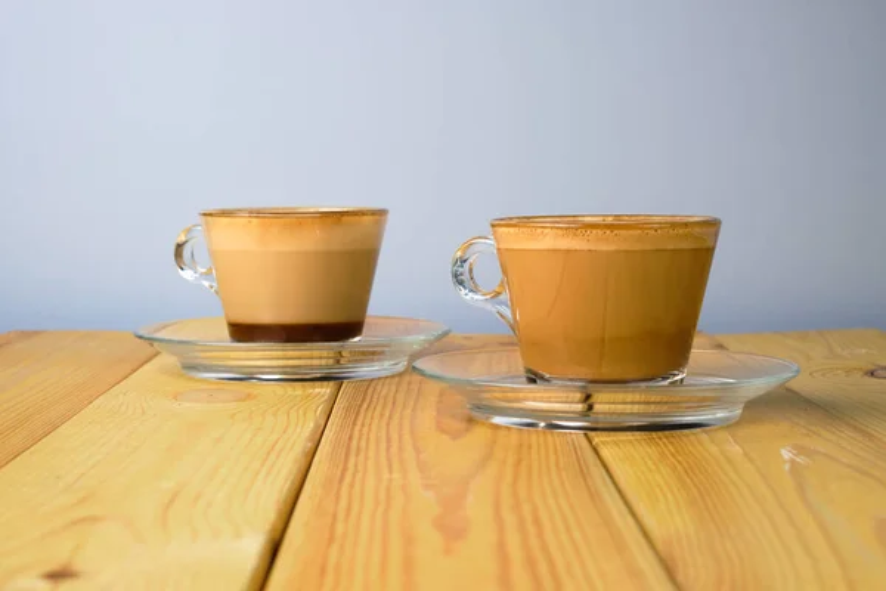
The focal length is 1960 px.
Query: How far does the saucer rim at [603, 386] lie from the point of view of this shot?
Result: The saucer rim at [603, 386] sits about 70.1 cm away.
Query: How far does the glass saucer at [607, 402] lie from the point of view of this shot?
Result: The glass saucer at [607, 402] sits about 70.2 cm away.
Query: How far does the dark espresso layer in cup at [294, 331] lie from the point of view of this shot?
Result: The dark espresso layer in cup at [294, 331] sits about 83.9 cm away.
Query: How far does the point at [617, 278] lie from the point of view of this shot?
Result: The point at [617, 278] sits about 70.1 cm away.
